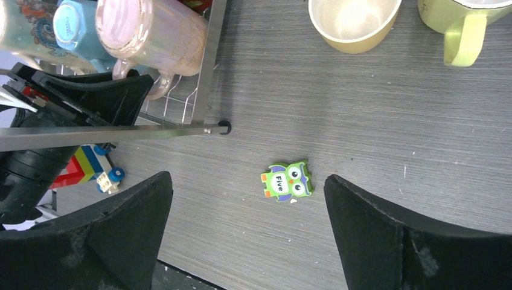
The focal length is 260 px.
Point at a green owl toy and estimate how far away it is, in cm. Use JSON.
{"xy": [287, 182], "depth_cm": 37.2}
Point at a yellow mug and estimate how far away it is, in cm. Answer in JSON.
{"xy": [459, 18], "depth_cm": 21.6}
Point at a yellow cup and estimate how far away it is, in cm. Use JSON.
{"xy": [352, 22], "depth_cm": 32.6}
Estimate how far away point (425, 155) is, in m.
0.315
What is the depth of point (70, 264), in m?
0.066
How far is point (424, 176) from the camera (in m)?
0.318
